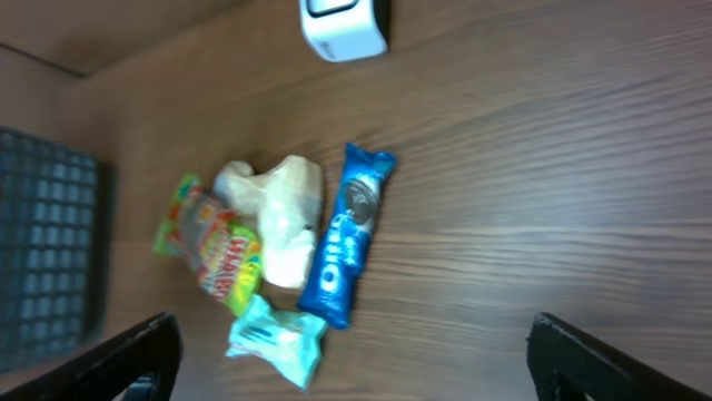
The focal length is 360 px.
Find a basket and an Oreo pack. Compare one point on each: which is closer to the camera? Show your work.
Basket: pixel (46, 256), depth ≈ 56.1 cm
Oreo pack: pixel (350, 233), depth ≈ 38.1 cm
Compare the depths: 38.1 < 56.1
Answer: Oreo pack
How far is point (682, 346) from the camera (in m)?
0.266
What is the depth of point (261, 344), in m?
0.404
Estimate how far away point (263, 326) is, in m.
0.413
